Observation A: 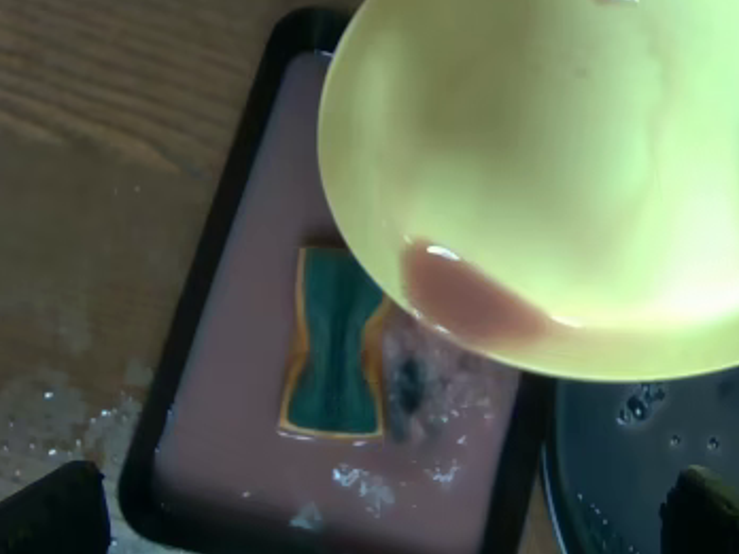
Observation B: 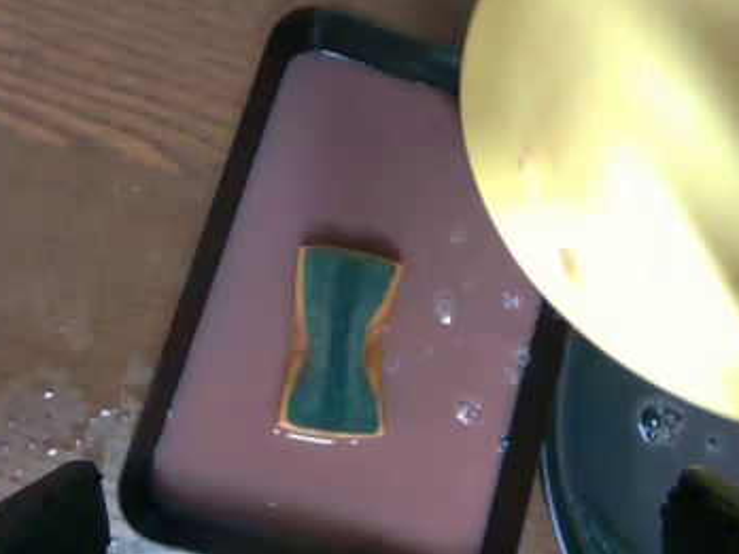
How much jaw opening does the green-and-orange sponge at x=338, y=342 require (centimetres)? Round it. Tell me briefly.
Around 4 centimetres, I'd say.
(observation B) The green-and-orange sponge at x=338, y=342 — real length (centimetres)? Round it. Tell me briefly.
Somewhere around 9 centimetres.
